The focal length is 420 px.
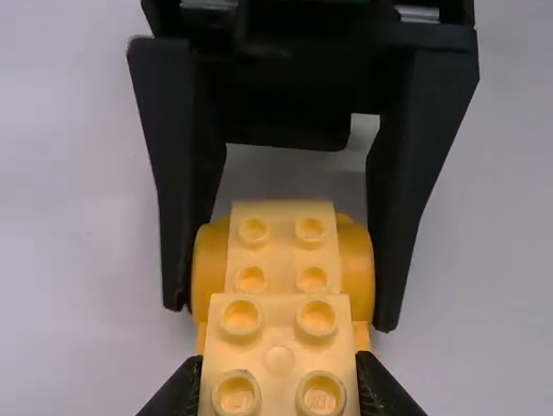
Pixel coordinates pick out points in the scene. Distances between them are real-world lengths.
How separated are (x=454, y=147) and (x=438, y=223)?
48 millimetres

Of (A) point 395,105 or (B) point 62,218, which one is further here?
(B) point 62,218

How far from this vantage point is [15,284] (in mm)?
157

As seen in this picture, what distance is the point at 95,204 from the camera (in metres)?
0.18

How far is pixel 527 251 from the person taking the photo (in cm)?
16.2

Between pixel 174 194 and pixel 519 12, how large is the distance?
27.3cm

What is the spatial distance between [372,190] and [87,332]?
112 millimetres

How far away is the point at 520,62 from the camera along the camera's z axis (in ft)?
0.79

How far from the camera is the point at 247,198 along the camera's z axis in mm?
181

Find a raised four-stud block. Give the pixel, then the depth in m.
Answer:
(280, 356), 0.088 m

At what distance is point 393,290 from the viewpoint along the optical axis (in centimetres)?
12.2

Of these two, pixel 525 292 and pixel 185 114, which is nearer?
pixel 185 114

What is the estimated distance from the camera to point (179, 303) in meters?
0.13

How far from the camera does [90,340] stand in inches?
5.61

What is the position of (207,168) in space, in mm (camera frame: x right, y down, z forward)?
(-23, -13, 137)

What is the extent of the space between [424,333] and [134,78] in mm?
124

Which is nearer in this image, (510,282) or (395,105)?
(395,105)

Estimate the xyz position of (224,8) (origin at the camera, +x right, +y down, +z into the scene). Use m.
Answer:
(-0.016, -0.061, 0.129)
